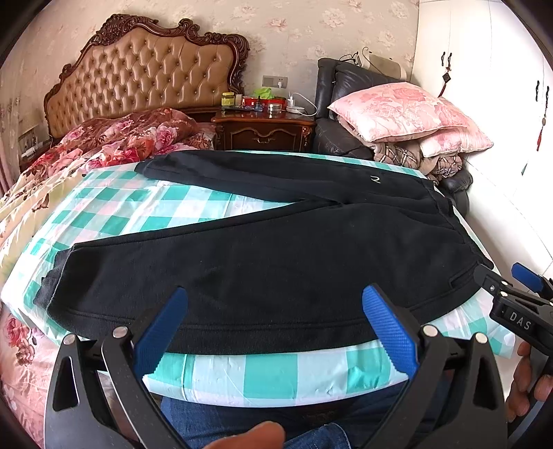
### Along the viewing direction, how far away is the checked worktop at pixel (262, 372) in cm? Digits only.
19.4

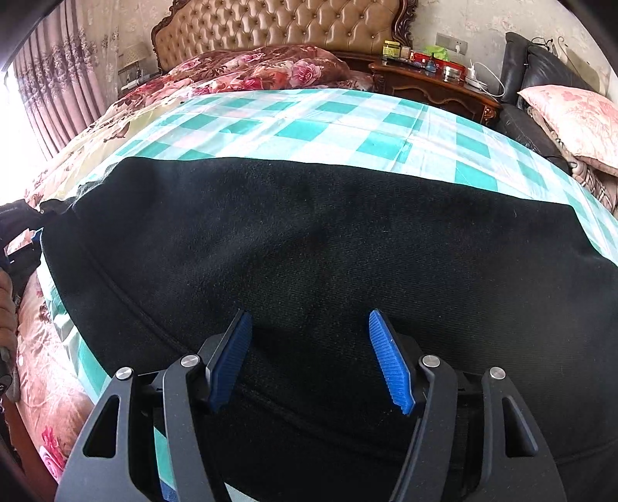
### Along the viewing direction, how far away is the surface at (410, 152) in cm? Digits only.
24.6

